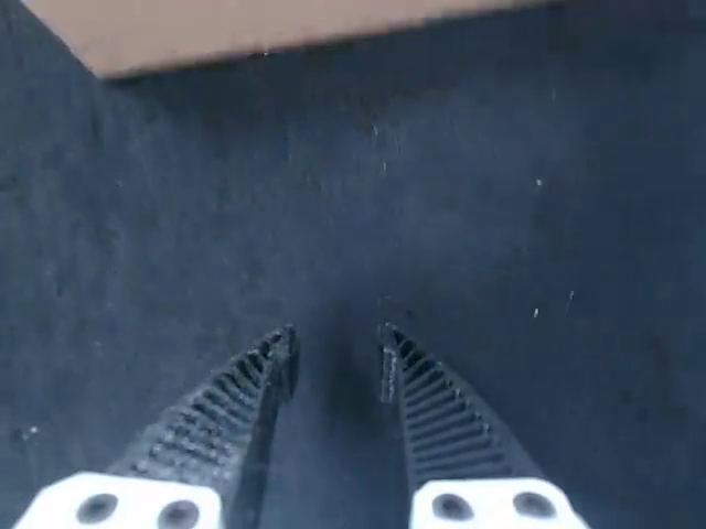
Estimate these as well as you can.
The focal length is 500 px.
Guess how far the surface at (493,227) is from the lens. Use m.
0.161
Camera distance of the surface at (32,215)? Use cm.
16.3
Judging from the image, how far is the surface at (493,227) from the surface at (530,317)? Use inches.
1.2
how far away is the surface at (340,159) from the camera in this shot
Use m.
0.164
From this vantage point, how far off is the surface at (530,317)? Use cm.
15.8
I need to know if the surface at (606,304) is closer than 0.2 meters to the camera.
Yes
